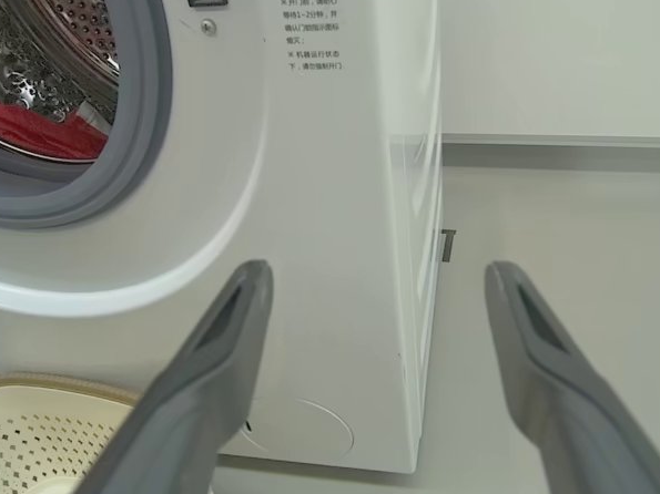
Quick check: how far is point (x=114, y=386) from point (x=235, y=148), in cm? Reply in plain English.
The actual distance between point (x=114, y=386) and point (x=235, y=148) is close to 26.9 centimetres.
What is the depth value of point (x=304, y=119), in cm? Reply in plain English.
In this image, the depth of point (x=304, y=119) is roughly 28.8 centimetres.
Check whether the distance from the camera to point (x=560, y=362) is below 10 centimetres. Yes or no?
yes
